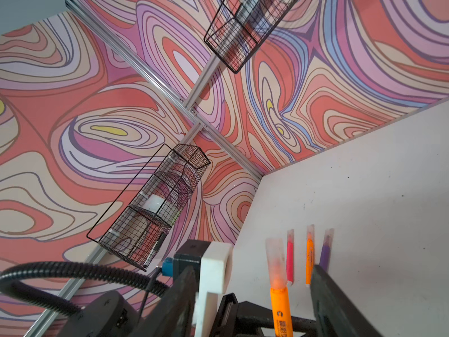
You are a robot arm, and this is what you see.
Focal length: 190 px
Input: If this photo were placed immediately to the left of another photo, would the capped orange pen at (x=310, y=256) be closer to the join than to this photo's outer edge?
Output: yes
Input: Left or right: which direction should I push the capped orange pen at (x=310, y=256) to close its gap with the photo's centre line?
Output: left
